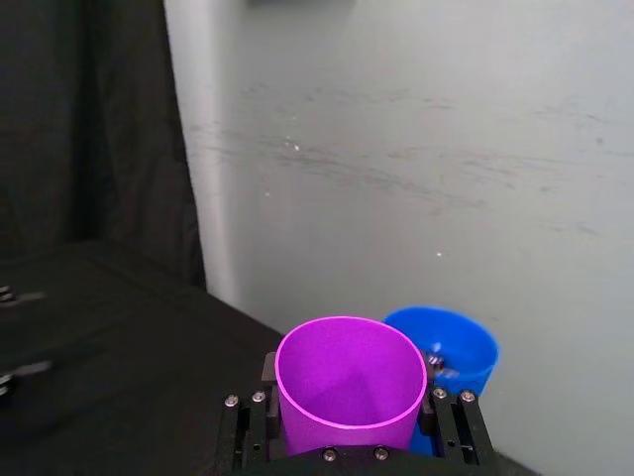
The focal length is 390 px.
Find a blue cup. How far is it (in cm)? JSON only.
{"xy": [451, 349], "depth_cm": 23.7}
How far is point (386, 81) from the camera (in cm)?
62.5
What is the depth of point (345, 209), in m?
0.75
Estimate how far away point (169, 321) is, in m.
0.53
